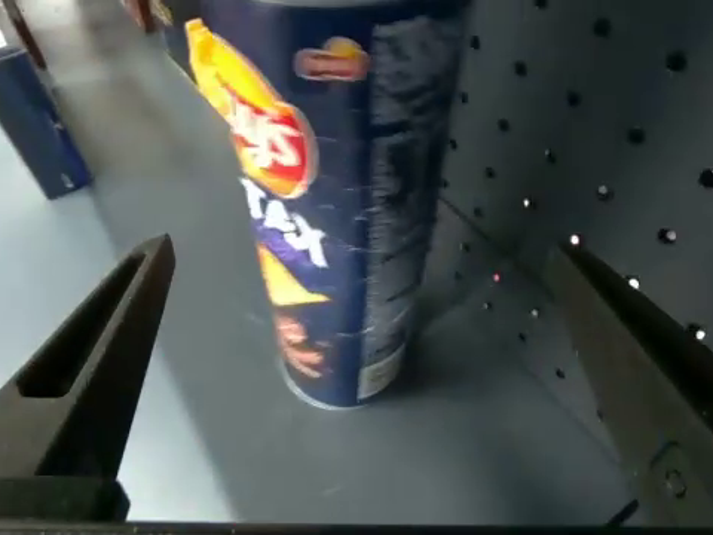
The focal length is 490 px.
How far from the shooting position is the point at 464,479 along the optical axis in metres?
0.232

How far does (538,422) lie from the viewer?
0.827ft

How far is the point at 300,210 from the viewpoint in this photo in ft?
0.488

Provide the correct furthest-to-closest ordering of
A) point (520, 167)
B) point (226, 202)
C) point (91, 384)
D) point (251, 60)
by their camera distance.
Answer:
point (226, 202) > point (520, 167) > point (251, 60) > point (91, 384)

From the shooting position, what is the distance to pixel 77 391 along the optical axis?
73 mm

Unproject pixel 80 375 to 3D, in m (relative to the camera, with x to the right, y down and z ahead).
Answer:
(-0.044, 0.017, 0.076)

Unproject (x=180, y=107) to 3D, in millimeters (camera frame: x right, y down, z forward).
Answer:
(-149, -135, 404)

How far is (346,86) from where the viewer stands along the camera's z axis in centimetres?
11.5

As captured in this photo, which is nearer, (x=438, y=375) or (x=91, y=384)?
(x=91, y=384)

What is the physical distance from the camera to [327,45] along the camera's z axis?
0.107 m

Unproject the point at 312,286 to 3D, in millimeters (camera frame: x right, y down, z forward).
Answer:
(-16, 7, 177)

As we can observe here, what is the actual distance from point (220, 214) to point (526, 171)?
207mm

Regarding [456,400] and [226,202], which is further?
[226,202]

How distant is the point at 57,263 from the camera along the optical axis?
1.006ft

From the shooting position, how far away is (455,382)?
0.865 feet

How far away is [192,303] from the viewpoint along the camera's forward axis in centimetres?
29.0

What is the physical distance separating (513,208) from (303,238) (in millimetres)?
121

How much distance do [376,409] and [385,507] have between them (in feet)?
0.153

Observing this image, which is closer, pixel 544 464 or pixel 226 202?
pixel 544 464

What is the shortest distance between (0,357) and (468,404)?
259 millimetres

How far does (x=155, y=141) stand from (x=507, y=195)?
28.1 cm

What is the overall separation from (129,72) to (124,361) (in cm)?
42.6

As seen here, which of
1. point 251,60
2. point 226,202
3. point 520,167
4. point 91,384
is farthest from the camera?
point 226,202
